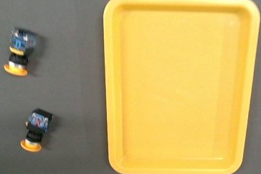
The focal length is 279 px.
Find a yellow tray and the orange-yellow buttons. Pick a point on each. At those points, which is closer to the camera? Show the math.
Yellow tray: at (180, 85), depth ≈ 53.0 cm
Orange-yellow buttons: at (18, 51), depth ≈ 47.9 cm
Compare the depths: 47.9 < 53.0
Closer to the camera: orange-yellow buttons
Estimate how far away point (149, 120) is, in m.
0.55
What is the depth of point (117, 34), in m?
0.49
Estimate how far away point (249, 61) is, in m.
0.49
